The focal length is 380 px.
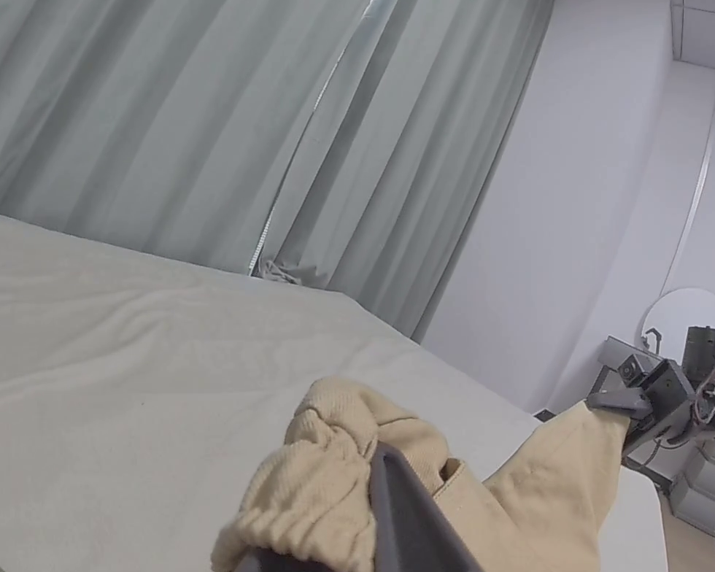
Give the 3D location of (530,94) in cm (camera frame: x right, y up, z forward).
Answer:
(114.2, 122.7, 215.1)

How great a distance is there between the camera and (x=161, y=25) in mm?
803

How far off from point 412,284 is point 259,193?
3.629 feet

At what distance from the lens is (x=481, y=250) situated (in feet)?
7.40

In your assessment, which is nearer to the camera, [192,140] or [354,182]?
[192,140]

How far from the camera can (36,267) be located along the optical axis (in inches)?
24.21

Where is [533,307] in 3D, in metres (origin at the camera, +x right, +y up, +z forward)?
(1.027, -0.138, 2.103)

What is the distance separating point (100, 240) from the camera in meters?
0.97

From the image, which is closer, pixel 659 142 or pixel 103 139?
pixel 103 139

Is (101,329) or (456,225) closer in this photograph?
(101,329)

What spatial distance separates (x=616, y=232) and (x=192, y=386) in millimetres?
2471

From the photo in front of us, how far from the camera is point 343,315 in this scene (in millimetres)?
1422

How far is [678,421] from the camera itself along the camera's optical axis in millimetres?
294

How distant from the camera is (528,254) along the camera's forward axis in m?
2.13

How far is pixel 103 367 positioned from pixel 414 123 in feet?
5.16

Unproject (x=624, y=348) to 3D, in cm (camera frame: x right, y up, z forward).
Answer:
(158.6, -39.8, 197.6)

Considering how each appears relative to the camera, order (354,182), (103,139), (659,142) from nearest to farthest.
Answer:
(103,139) → (354,182) → (659,142)

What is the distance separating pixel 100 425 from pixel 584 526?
0.48 m

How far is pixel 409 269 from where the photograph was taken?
79.61 inches

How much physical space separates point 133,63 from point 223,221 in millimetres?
579

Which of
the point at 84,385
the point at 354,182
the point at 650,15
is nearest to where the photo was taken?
the point at 84,385

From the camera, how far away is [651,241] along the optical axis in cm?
215.7

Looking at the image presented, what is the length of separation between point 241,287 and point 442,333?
148.0cm
